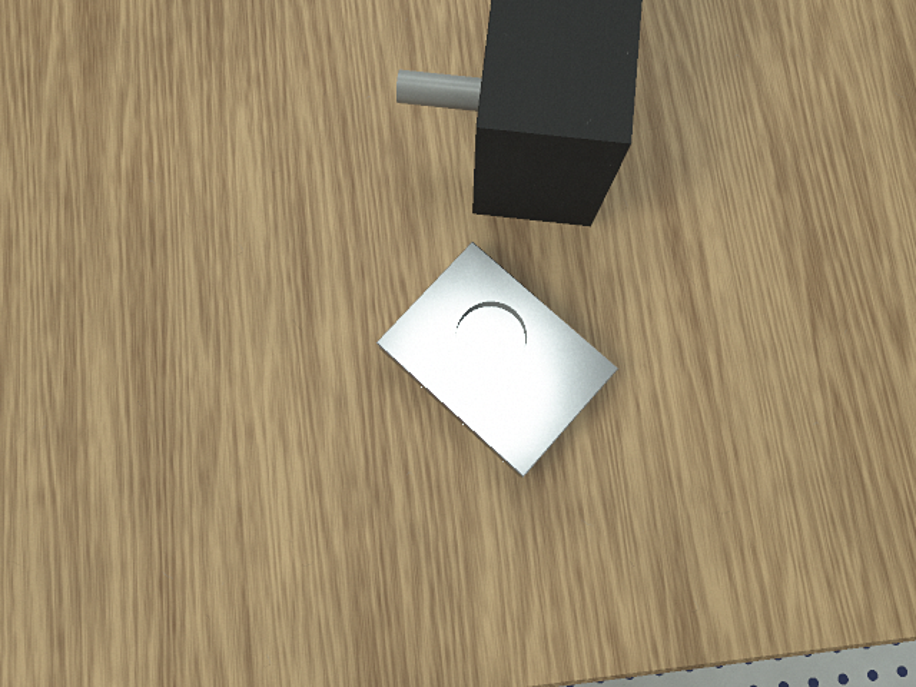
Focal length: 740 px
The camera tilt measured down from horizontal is 79°.
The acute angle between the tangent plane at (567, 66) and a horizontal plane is 0°.
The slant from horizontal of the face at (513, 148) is 90°.
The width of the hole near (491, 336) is 29 mm.
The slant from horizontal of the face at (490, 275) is 0°.
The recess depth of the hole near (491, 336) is 9 mm.
